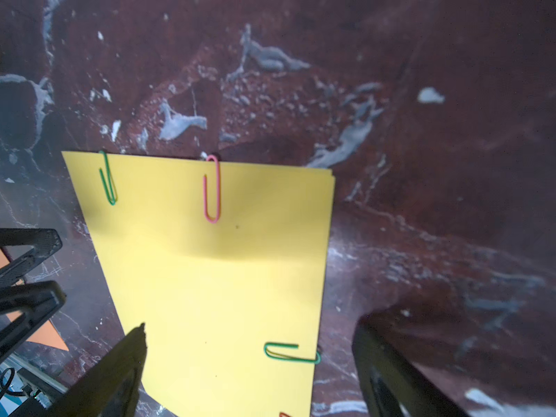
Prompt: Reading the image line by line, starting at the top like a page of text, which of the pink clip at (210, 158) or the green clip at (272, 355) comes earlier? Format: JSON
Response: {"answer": "the pink clip"}

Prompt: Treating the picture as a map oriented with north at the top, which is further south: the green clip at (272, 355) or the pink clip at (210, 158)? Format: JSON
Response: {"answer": "the green clip"}

